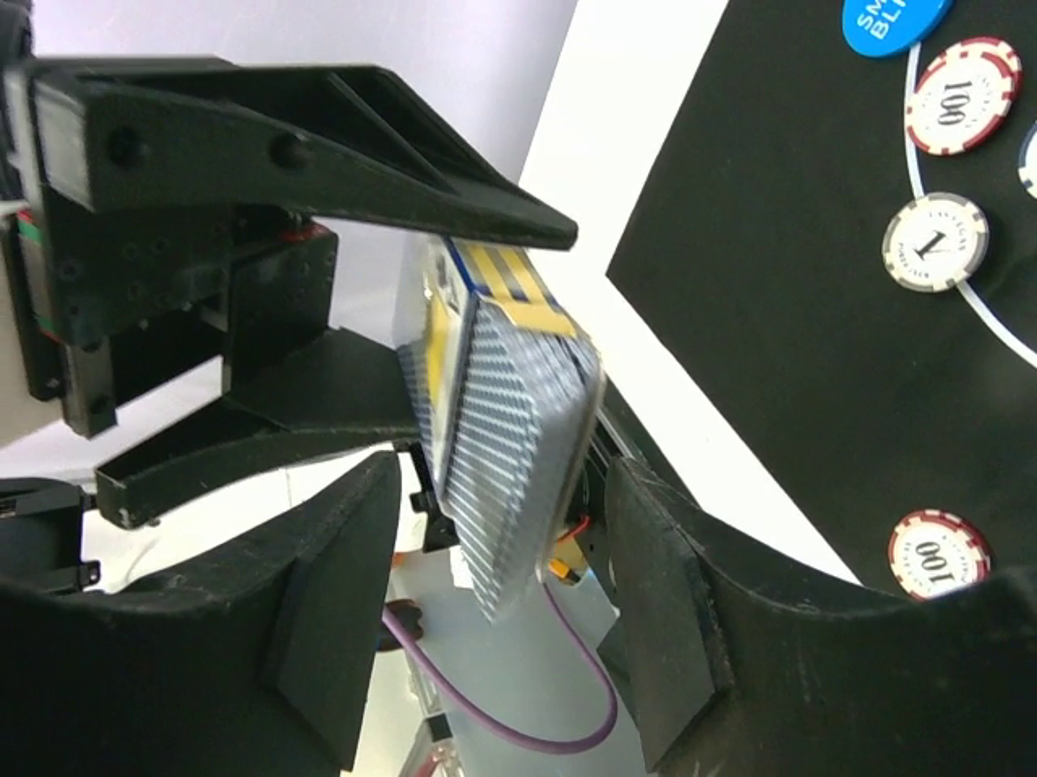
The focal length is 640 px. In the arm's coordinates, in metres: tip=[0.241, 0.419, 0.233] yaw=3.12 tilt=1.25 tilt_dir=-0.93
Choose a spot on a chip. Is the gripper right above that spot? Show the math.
Chip: pixel (937, 554)
Spot straight below the gripper: (502, 466)
Error right in the picture ≈ -0.020 m, after correcting for the viewing angle (in raw pixels, the point is right of the landing spot)
Error up in the picture ≈ -0.056 m
Picture right, in the arm's axes = (cos(yaw), sin(yaw)) = (cos(3.12), sin(3.12)) = (-1.000, 0.022)
Picture up, in the arm's axes = (-sin(yaw), cos(yaw)) = (-0.022, -1.000)
Move = error right · picture right + error up · picture up = -0.020 · (-1.000, 0.022) + (-0.056) · (-0.022, -1.000) = (0.021, 0.056) m
Target = tip + move = (0.241, 0.419) + (0.021, 0.056) = (0.262, 0.475) m
Distance to move = √(0.021² + 0.056²) = 0.060 m
Lined up (within 0.02 m)? 0.060 ≥ 0.02, so no
